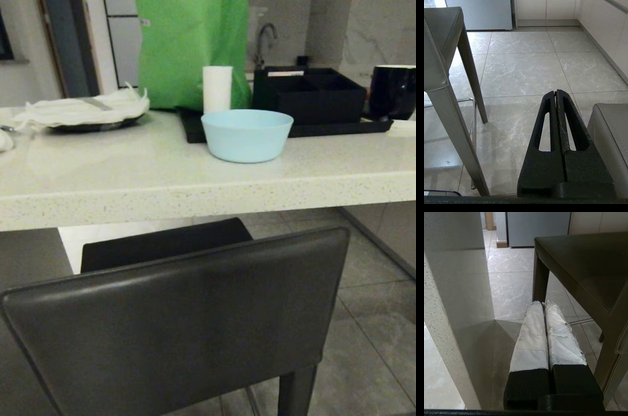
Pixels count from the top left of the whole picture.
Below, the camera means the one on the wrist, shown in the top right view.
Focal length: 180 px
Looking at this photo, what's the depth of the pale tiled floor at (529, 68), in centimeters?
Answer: 139.8 centimeters
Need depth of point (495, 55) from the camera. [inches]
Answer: 61.5 inches
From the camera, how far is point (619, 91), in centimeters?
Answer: 116.0 centimeters
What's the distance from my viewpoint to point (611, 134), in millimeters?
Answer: 207 millimeters
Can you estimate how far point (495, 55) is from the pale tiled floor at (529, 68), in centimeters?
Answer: 35.2 centimeters
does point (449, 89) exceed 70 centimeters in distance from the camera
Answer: No
